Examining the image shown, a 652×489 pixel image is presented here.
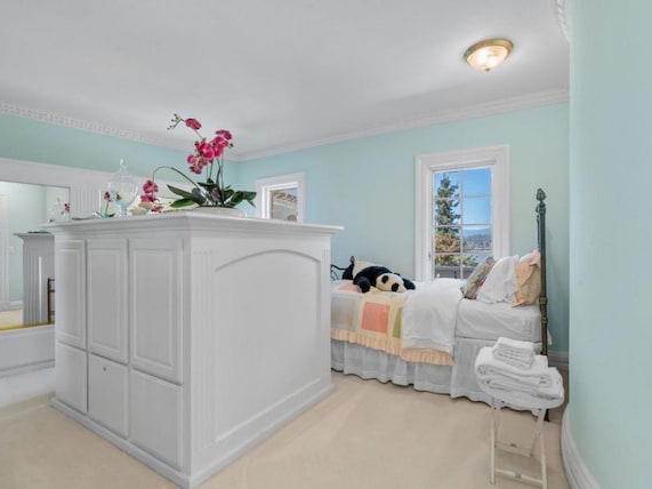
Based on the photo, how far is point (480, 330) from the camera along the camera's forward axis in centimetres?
237

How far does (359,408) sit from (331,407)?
19cm

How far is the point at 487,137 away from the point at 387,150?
112 centimetres

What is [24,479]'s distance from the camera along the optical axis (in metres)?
1.69

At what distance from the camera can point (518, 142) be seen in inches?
128

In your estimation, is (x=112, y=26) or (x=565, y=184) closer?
(x=112, y=26)

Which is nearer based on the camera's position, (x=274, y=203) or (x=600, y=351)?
(x=600, y=351)

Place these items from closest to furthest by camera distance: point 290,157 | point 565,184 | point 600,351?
point 600,351
point 565,184
point 290,157

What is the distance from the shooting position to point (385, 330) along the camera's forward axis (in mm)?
2713

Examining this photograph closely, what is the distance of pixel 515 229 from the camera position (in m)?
3.27

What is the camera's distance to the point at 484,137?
3.42 meters

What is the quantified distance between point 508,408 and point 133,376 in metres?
2.43

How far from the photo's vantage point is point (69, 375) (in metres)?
2.30

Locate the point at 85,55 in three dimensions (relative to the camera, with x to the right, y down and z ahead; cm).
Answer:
(-176, -138, 252)

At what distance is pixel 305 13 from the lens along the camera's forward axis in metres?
2.03

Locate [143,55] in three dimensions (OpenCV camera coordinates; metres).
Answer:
(-1.34, -1.39, 2.51)

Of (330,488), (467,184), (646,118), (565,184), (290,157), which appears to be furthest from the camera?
(290,157)

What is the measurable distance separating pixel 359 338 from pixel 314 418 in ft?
2.64

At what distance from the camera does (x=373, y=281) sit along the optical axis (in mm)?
3352

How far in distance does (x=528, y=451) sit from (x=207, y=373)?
175cm

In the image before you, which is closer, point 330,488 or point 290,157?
point 330,488

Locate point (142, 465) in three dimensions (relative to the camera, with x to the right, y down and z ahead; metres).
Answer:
(-0.94, 1.13, 1.75)

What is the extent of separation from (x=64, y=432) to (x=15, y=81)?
9.39 ft
